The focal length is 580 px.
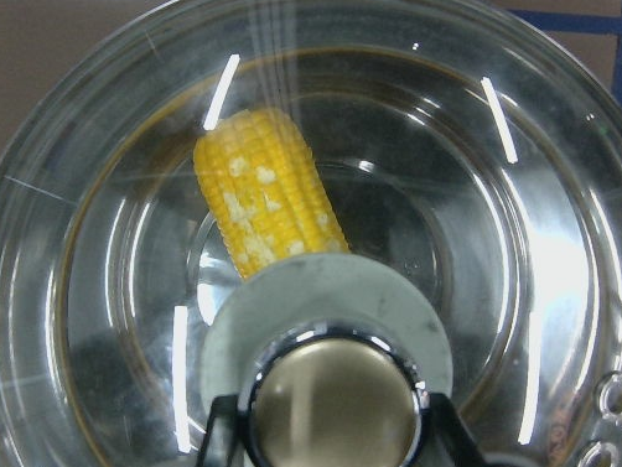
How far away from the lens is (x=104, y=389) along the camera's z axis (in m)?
0.228

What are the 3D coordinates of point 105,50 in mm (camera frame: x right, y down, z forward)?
(-67, -60, 183)

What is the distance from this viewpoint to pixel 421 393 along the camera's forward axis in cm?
13.9

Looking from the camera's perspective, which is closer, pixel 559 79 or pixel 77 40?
pixel 559 79

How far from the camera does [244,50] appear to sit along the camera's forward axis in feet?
0.640

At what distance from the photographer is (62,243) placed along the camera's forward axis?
0.210 meters

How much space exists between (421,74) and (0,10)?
24.2cm

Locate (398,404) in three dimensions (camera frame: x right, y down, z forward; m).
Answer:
(0.020, 0.040, 0.137)

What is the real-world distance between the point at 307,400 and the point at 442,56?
0.125 meters

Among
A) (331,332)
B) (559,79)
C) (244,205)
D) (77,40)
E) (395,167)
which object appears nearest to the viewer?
(331,332)

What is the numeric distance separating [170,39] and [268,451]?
13.2 centimetres

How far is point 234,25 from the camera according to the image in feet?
0.619

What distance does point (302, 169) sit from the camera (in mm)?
235

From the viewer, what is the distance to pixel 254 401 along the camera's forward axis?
137 mm

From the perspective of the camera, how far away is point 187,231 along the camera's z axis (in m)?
0.283

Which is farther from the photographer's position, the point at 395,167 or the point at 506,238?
the point at 395,167

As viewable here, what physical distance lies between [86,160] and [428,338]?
0.430 ft

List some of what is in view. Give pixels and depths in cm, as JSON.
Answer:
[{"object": "lid", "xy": [530, 243], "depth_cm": 24.5}, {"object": "corn", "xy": [259, 187], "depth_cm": 22.9}, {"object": "brass-capped knob", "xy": [332, 410], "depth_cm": 13.6}]
